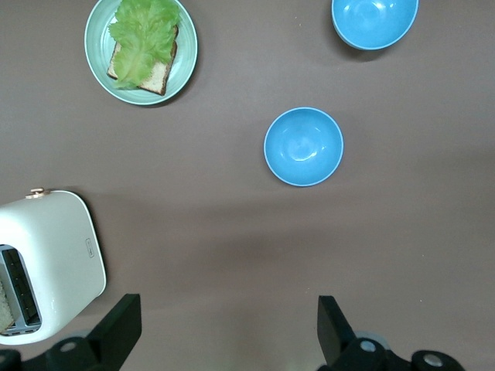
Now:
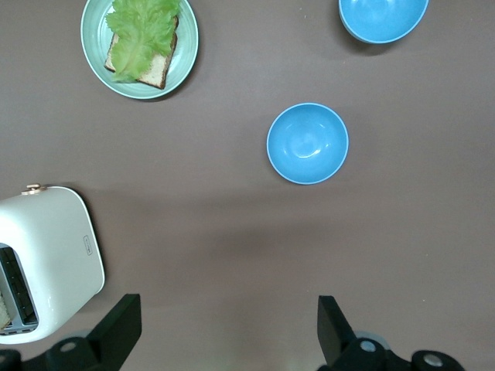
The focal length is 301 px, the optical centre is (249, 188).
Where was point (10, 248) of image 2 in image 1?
[15, 250]
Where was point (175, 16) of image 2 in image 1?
[175, 25]
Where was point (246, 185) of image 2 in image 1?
[244, 187]
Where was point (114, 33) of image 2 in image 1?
[116, 42]
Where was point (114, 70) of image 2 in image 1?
[116, 77]
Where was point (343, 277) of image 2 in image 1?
[340, 278]
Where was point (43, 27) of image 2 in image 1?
[48, 37]
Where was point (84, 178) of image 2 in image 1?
[87, 182]
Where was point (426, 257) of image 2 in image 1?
[422, 258]
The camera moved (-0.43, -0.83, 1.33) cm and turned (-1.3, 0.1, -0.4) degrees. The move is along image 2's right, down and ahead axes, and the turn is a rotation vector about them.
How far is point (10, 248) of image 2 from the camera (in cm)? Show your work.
Same point in image 1: (15, 250)
Lens distortion: small
With the camera's turn undone = (15, 250) rotated by (1.3, -0.1, 0.4) degrees = (15, 241)
Parallax in y = 241 − 248 = -7 px, too small to triangulate
Depth by eye ≈ 46.0 cm
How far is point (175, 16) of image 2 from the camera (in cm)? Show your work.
Same point in image 1: (175, 25)
Lens distortion: small
With the camera's turn undone = (175, 25) rotated by (1.3, -0.1, 0.4) degrees = (175, 15)
Parallax in y = 15 − 16 = -1 px, too small to triangulate
Depth by eye ≈ 49.7 cm
